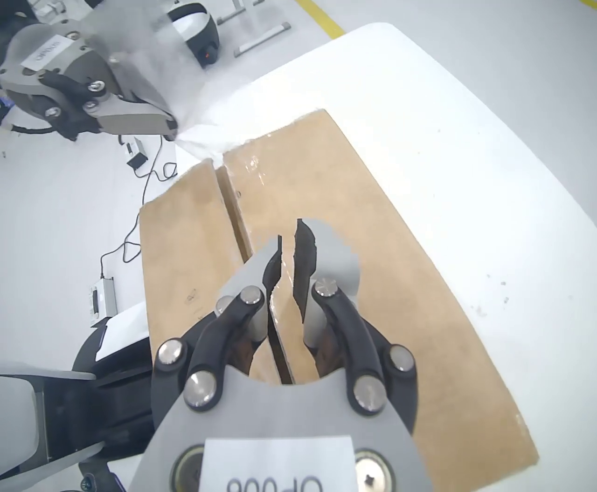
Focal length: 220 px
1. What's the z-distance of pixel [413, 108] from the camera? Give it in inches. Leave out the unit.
16
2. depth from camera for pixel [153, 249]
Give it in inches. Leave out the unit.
9
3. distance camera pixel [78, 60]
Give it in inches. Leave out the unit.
6
